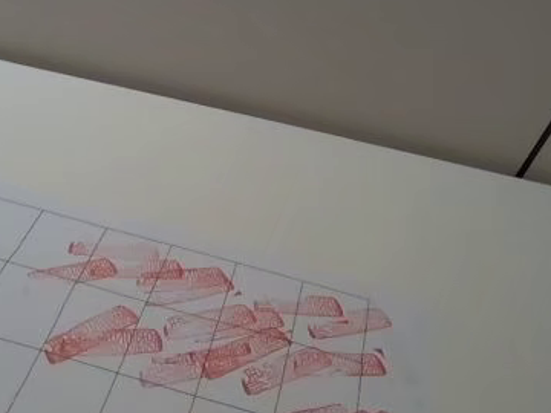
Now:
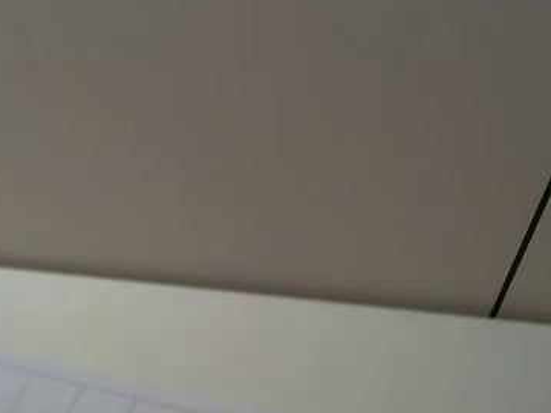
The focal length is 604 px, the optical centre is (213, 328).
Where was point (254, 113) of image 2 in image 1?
out of view
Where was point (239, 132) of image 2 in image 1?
out of view
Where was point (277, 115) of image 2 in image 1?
out of view
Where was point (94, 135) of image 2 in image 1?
out of view
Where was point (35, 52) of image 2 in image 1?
out of view
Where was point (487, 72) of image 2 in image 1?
out of view
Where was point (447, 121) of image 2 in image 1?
out of view
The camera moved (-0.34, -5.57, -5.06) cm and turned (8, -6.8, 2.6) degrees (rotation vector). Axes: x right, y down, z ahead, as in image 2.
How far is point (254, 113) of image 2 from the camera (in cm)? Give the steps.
Same point in image 1: out of view, so can't triangulate
Estimated depth ≈ 35.7 cm
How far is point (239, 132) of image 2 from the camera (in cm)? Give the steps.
Same point in image 1: out of view, so can't triangulate
Estimated depth ≈ 36.6 cm
